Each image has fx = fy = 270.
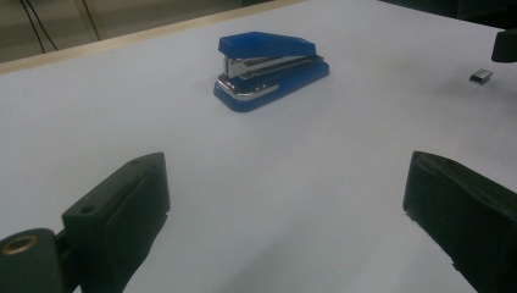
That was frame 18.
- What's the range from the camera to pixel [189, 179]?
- Roughly 19.5cm.
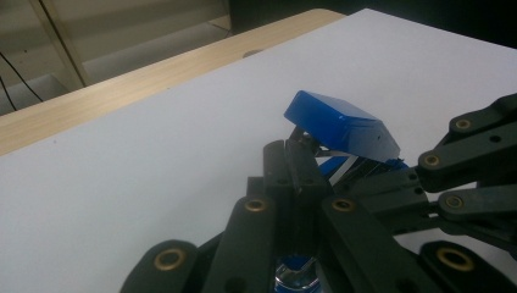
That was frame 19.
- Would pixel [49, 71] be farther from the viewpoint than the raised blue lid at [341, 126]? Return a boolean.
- true
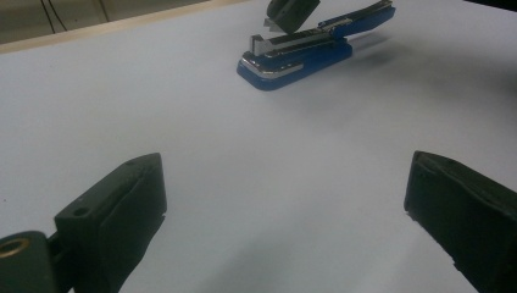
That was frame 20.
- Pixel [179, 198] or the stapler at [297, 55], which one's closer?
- The closer one is pixel [179, 198].
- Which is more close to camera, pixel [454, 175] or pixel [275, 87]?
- Pixel [454, 175] is closer to the camera.
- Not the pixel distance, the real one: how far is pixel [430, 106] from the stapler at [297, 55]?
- Looks like 13.4cm.
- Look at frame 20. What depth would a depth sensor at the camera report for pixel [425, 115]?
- Pixel [425, 115] sits about 23.4cm away.
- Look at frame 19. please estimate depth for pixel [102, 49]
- Pixel [102, 49] sits about 120.7cm away.
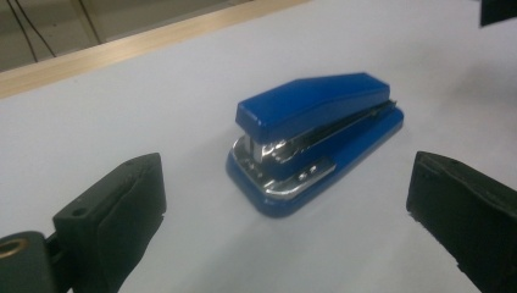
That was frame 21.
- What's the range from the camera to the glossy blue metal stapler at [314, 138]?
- Looks like 15.7cm.
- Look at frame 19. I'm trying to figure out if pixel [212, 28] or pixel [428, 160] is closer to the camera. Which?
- That's pixel [428, 160].
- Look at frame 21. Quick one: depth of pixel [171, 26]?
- 37.2cm from the camera.
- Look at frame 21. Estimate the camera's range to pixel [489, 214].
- Pixel [489, 214] sits about 6.4cm away.
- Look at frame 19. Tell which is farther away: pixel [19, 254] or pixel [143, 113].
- That would be pixel [143, 113].
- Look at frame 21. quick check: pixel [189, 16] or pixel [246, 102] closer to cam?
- Should be pixel [246, 102].
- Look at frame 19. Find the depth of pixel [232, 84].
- I'd say 28.4cm.
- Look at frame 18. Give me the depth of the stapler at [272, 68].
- The camera is 26.9cm from the stapler at [272, 68].
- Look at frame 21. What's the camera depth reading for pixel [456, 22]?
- Its depth is about 33.1cm.
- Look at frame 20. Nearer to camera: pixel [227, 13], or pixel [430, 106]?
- Pixel [430, 106] is nearer.
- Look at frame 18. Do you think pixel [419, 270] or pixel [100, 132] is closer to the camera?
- It's pixel [419, 270].
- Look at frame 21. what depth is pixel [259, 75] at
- Roughly 24.9cm.
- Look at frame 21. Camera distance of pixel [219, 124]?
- 20.2cm from the camera.
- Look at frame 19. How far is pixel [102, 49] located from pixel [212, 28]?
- It comes to 60.1cm.
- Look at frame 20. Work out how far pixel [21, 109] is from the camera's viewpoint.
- 22.8cm.
